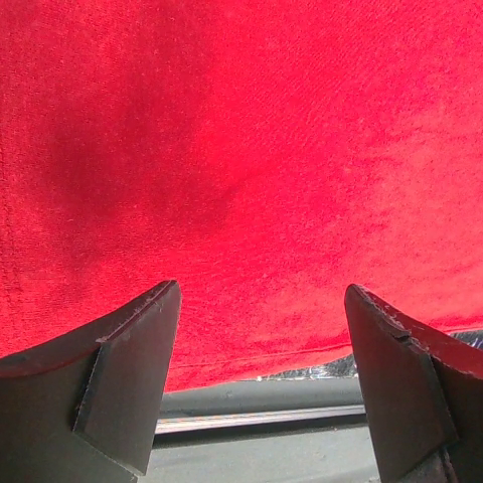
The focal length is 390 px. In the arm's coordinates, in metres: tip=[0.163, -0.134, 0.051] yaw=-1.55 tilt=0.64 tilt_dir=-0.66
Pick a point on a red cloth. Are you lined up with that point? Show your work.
Red cloth: pixel (269, 155)
Spot straight below the gripper: (223, 254)
Offset right in the image ≈ 0.023 m
Offset up in the image ≈ 0.046 m
Image right, in the arm's axes = (cos(yaw), sin(yaw)) = (cos(-1.55), sin(-1.55)) = (0.021, -1.000)
Image up, in the arm's axes = (-sin(yaw), cos(yaw)) = (1.000, 0.021)
Move = offset right · image right + offset up · image up = 0.023 · (0.021, -1.000) + 0.046 · (1.000, 0.021) = (0.046, -0.022) m
New position = tip + move = (0.163, -0.134) + (0.046, -0.022) = (0.209, -0.156) m
Length of the move = √(0.046² + (-0.022)²) = 0.051 m
Lined up (within 0.02 m)? 0.051 ≥ 0.02, so no
